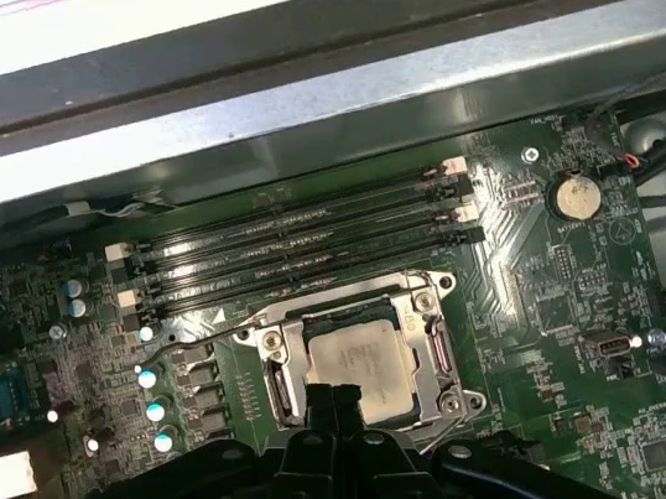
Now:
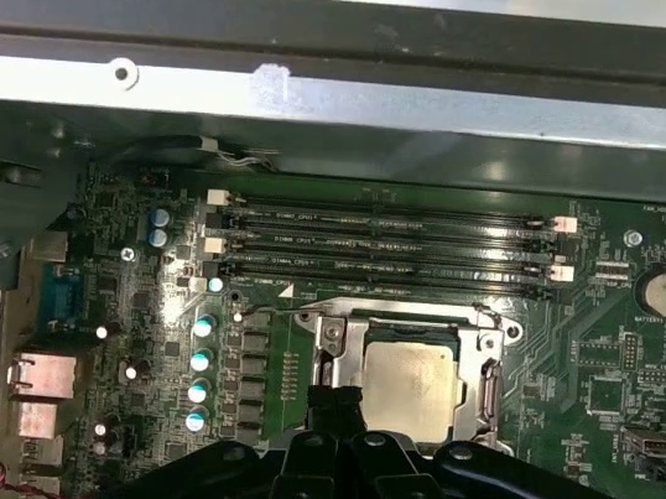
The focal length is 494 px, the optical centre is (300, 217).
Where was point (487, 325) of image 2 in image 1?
[417, 284]
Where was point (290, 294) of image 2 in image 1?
[222, 317]
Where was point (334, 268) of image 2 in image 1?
[256, 279]
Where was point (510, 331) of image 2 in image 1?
[443, 282]
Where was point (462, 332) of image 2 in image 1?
[395, 300]
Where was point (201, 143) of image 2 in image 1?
[67, 210]
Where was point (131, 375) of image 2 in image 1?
[94, 447]
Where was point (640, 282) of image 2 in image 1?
[551, 195]
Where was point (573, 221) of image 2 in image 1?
[461, 159]
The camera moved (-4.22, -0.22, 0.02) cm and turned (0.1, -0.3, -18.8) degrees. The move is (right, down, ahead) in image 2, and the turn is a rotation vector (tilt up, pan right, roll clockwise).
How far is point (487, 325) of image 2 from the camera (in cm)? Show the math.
Match in image 1: (417, 284)
Lens distortion: small
With the camera's turn undone = (417, 284) rotated by (-0.1, 0.3, 18.8) degrees = (392, 320)
Parallax in x = 392 - 487 = -95 px
Pixels from centre = 392 - 300 = 92 px
Depth = (focal length · move right - pixels from centre · move ahead) / parallax = (494 · (-4.22) - 92 · 0.02) / (-95) = (-2084.68 - 1.84) / (-95) = -2086.52 / (-95) = 22.0 cm
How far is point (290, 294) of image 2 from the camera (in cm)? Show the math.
Match in image 1: (222, 317)
Lens distortion: small
With the camera's turn undone = (222, 317) rotated by (-0.1, 0.3, 18.8) degrees = (196, 288)
Parallax in x = 196 - 290 = -94 px
Pixels from centre = 196 - 300 = -104 px
Depth = (focal length · move right - pixels from centre · move ahead) / parallax = (494 · (-4.22) - (-104) · 0.02) / (-94) = (-2084.68 - (-2.08)) / (-94) = -2082.6 / (-94) = 22.2 cm
